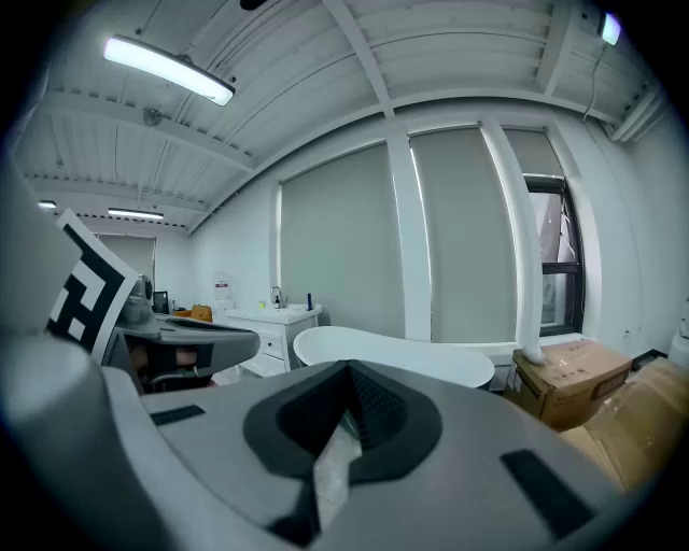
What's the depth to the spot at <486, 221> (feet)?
3.6 feet
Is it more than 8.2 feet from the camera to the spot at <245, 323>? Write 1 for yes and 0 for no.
0
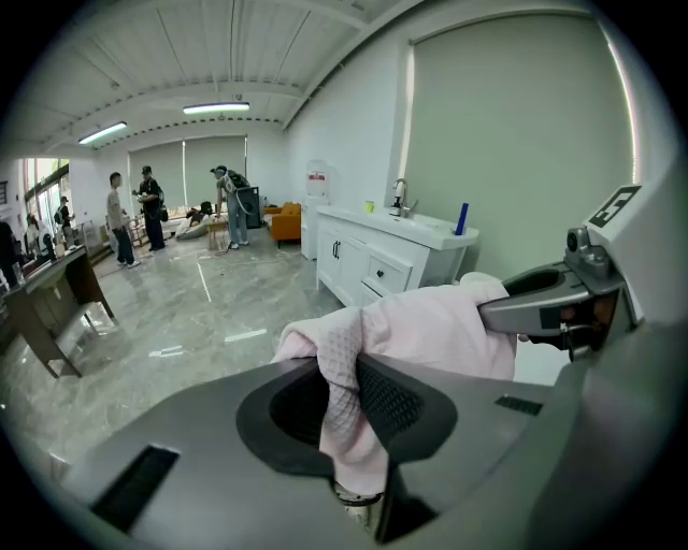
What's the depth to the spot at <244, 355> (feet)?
2.9 feet
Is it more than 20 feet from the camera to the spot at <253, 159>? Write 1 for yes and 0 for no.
0
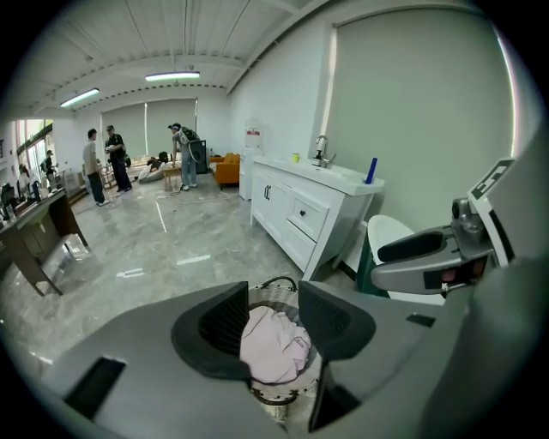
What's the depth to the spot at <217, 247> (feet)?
3.9 feet
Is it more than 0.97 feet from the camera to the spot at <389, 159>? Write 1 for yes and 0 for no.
1
